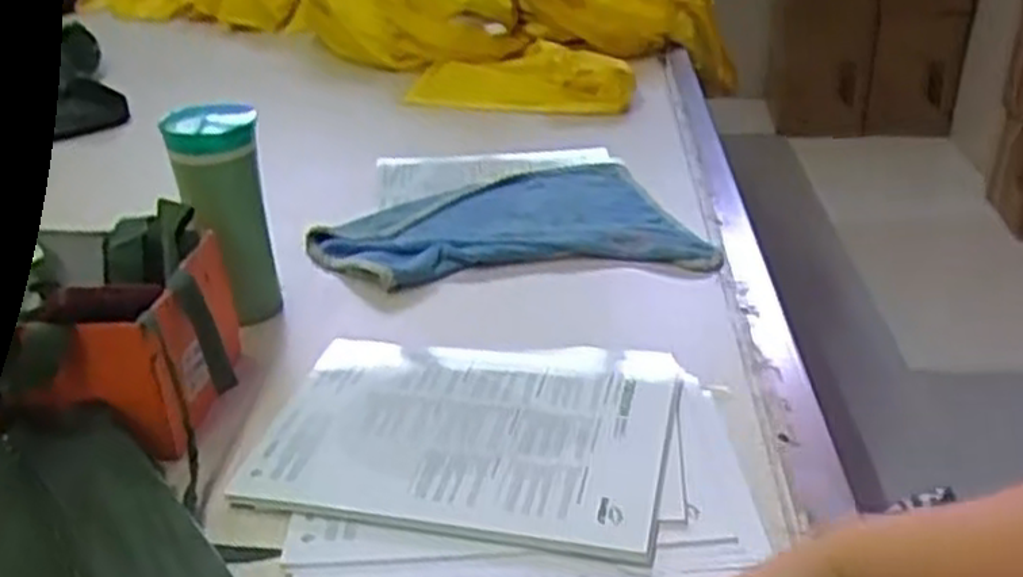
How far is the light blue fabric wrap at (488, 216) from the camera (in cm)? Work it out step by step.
Opposite edges: (305, 245), (682, 224)
True size ≈ 38.9 cm
Size in the image = √((682 - 305)² + (245 - 224)²) = 378 px
Focal length ≈ 970 px
Distance = focal length · true size / size in the image = 970 · 38.9 / 378 = 99.8 cm
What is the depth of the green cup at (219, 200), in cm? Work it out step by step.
Opposite edges: (204, 104), (271, 317)
True size ≈ 18.6 cm
Size in the image = √((271 - 204)² + (317 - 104)²) = 223 px
Distance = focal length · true size / size in the image = 970 · 18.6 / 223 = 80.9 cm
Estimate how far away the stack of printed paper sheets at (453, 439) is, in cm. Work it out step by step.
Opposite edges: (238, 467), (657, 530)
True size ≈ 30.6 cm
Size in the image = √((657 - 238)² + (530 - 467)²) = 424 px
Distance = focal length · true size / size in the image = 970 · 30.6 / 424 = 70.0 cm
